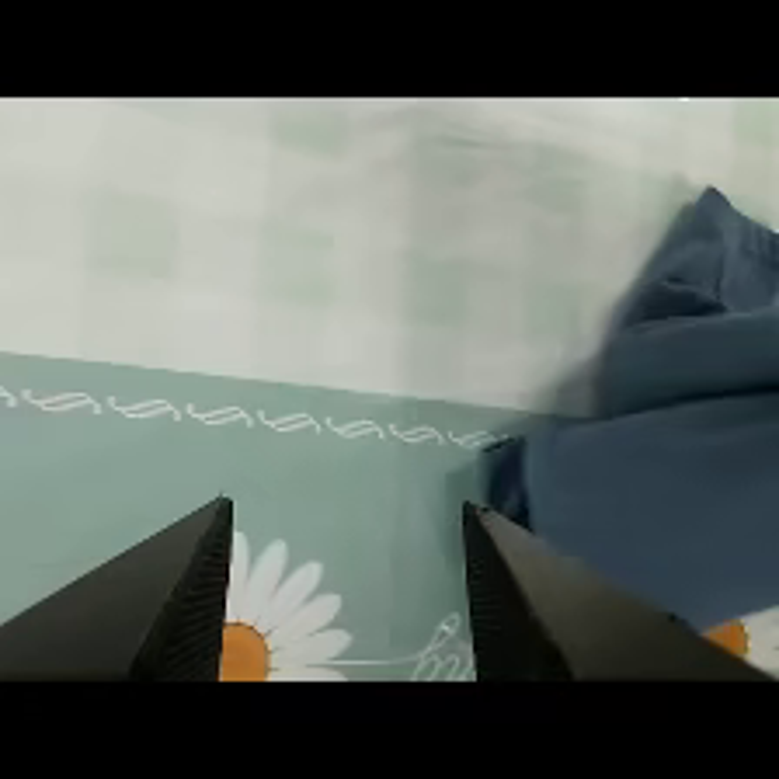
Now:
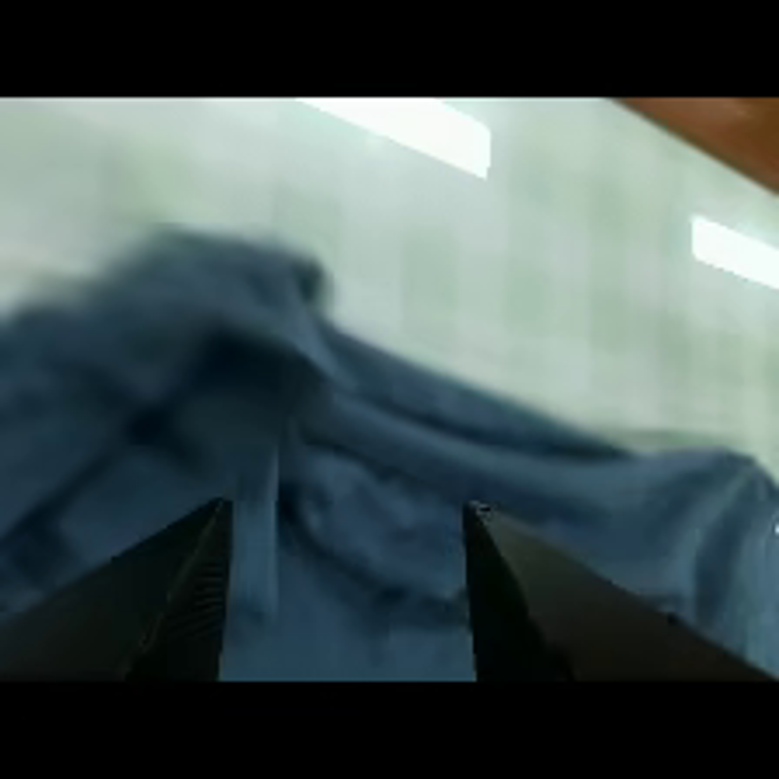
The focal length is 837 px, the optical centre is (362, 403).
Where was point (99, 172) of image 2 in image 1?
out of view
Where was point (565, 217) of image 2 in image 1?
out of view
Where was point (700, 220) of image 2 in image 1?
out of view
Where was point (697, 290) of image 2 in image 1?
out of view
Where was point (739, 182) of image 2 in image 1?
out of view
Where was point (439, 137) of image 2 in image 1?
out of view
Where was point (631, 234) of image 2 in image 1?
out of view
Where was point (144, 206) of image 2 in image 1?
out of view
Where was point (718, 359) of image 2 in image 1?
out of view
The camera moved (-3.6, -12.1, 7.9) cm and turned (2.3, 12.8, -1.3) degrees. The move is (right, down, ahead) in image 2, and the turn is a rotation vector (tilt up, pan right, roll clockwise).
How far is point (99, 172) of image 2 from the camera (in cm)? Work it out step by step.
Same point in image 1: out of view, so can't triangulate
Depth by eye: about 31.7 cm
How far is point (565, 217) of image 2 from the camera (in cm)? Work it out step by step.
Same point in image 1: out of view, so can't triangulate
Depth by eye: about 49.3 cm
